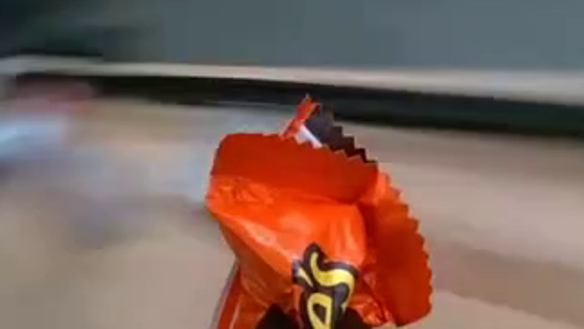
Given 0.043 m, is the orange candy packet at (x=306, y=217) nearer the camera than that? (yes/no)

no

Work out how far the spot at (x=508, y=82) is from the camera's viewpoint. Reply in plain English.

Depth: 0.344 m.

camera to the spot at (x=24, y=320) distance pls
Reply in plain English.

About 0.448 m from the camera.

